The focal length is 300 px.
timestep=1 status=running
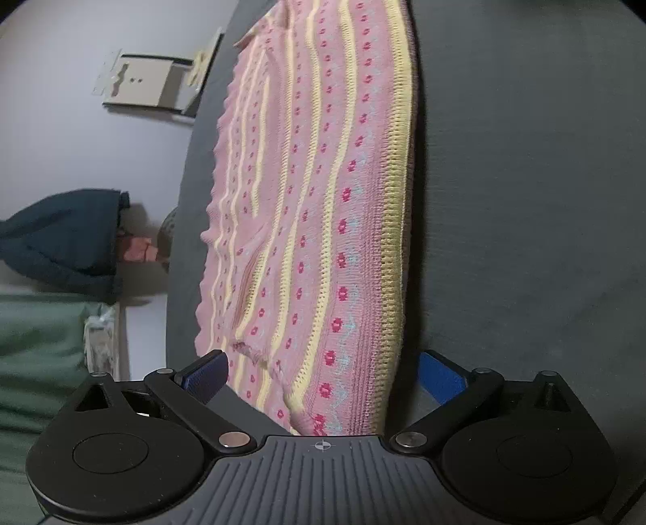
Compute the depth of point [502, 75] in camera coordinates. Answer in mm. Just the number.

111

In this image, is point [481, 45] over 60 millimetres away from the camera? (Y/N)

Y

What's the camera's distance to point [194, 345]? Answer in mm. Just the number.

460

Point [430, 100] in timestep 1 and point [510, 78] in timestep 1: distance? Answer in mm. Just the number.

51

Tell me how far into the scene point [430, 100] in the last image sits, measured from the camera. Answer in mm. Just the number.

147

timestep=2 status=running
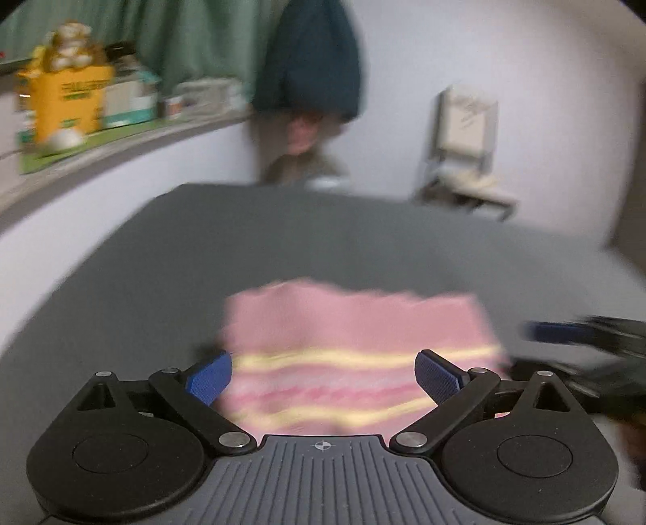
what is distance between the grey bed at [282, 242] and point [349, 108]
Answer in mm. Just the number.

1231

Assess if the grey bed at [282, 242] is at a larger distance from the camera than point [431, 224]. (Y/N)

N

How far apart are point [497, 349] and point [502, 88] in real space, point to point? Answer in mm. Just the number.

1952

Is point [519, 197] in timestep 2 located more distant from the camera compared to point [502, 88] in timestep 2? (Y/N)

Y

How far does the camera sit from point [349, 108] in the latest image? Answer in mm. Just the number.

1297

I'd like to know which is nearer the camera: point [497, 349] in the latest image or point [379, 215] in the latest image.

point [497, 349] in the latest image

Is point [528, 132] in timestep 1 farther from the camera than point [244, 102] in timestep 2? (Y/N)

N

